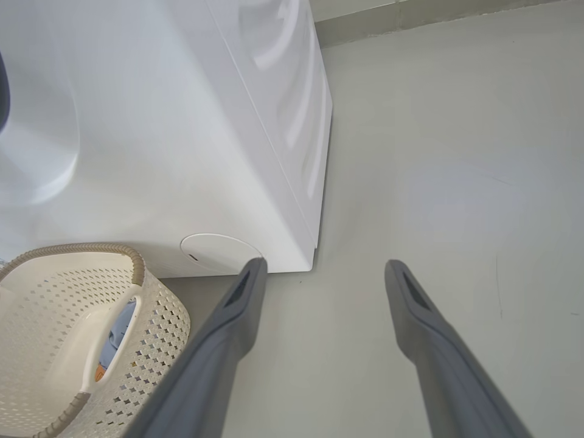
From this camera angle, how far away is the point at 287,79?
365 mm

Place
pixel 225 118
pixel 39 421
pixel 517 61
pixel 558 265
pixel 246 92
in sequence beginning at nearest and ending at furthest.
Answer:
pixel 225 118
pixel 246 92
pixel 558 265
pixel 39 421
pixel 517 61

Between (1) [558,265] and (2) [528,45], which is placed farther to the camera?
(2) [528,45]

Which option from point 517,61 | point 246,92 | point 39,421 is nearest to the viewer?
point 246,92

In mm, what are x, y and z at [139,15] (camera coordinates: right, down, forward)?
(-88, -117, 174)

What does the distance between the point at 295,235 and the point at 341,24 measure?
709mm

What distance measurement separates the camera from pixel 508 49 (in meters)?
0.591

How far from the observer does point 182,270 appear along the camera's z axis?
44.9cm

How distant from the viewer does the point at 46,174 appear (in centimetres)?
33.5

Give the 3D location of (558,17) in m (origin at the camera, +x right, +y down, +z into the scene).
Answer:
(0.611, -0.466, 0.606)

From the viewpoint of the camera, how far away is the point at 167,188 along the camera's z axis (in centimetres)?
29.7

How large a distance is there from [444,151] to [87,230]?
53.7 cm

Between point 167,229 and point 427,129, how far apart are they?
1.520 feet

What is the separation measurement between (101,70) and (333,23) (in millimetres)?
760

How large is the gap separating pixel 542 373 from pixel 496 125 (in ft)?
1.287

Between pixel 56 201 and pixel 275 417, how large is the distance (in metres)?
0.343

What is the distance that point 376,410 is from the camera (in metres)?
0.303

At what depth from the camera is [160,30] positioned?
0.586 ft

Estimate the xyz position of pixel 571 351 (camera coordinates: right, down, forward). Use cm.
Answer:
(28.1, 13.5, 26.9)

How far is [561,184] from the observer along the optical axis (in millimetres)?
377

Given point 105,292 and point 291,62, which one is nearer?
point 291,62

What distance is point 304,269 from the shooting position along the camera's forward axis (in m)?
0.400

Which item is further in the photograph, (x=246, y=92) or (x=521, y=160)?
(x=521, y=160)
